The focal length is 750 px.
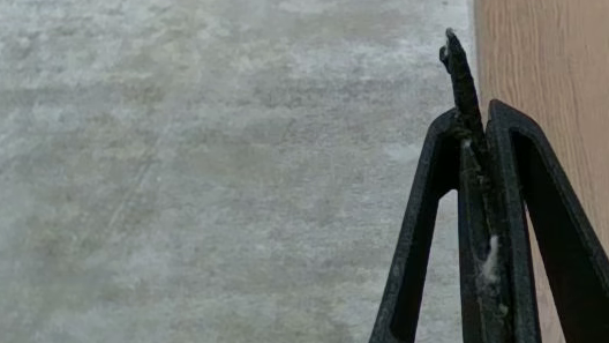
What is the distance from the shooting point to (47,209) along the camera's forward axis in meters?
1.008

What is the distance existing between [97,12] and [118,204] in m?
0.401

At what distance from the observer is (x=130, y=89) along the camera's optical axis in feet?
3.715

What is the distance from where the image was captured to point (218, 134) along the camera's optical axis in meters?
1.058

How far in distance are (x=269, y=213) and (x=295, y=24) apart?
1.192 ft

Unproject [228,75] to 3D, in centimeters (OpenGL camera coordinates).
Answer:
(-10.6, 14.1, -113.0)

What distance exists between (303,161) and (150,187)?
200mm

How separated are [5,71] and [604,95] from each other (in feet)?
2.897

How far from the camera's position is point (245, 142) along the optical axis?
104.3 cm

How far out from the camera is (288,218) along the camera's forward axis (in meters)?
0.952

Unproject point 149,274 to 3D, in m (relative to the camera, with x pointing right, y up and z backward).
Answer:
(-0.178, -0.121, -0.927)

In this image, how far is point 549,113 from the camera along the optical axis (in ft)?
3.313

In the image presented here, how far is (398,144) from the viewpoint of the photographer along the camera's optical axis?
100.7 centimetres

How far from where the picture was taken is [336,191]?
0.970 meters

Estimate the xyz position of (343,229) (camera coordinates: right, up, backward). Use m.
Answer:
(0.051, -0.070, -0.930)

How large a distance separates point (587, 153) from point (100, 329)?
64.4 cm

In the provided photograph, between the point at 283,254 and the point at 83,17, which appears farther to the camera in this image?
the point at 83,17

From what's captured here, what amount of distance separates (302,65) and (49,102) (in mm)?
364

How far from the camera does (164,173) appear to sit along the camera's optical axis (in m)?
1.026
